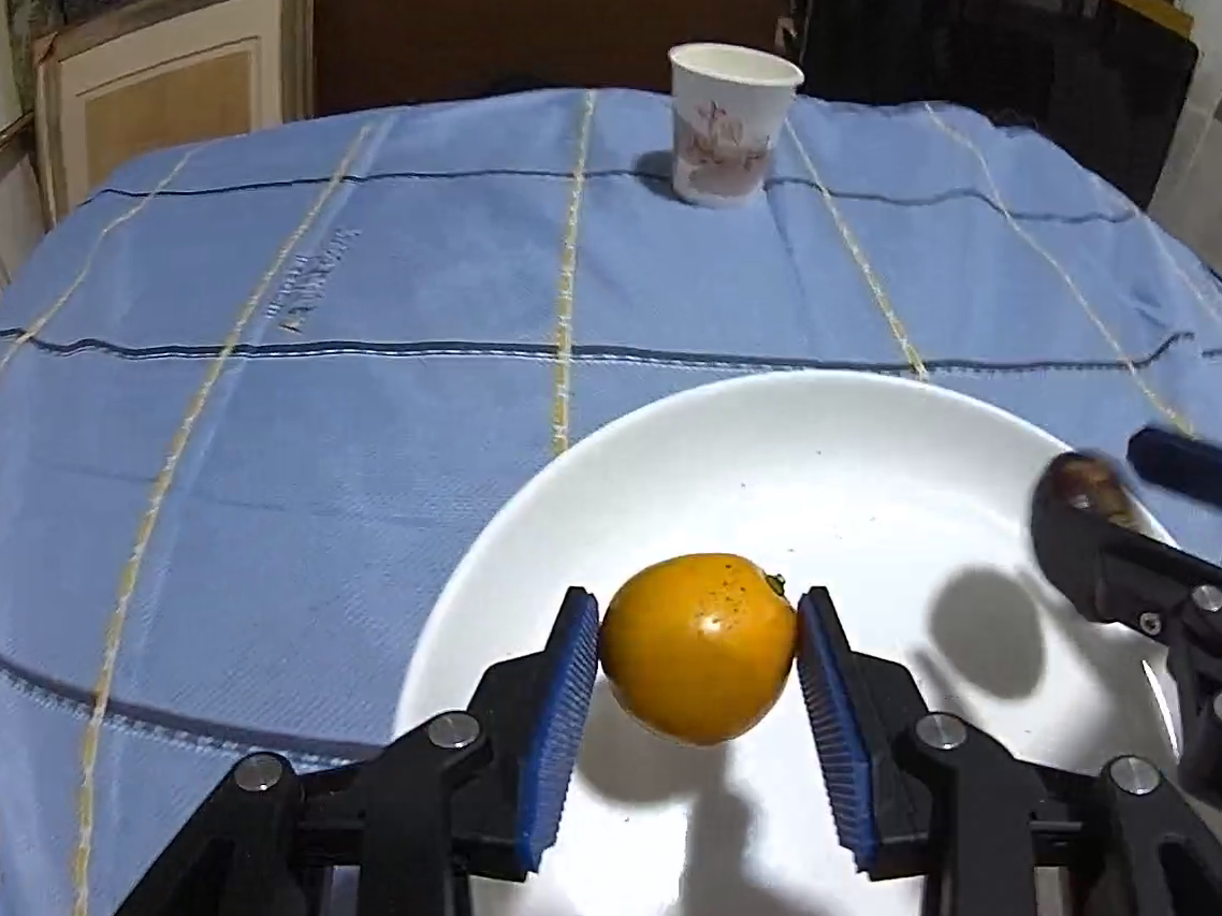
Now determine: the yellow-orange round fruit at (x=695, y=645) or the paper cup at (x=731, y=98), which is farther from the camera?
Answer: The paper cup
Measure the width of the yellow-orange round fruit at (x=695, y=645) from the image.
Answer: 3.4 cm
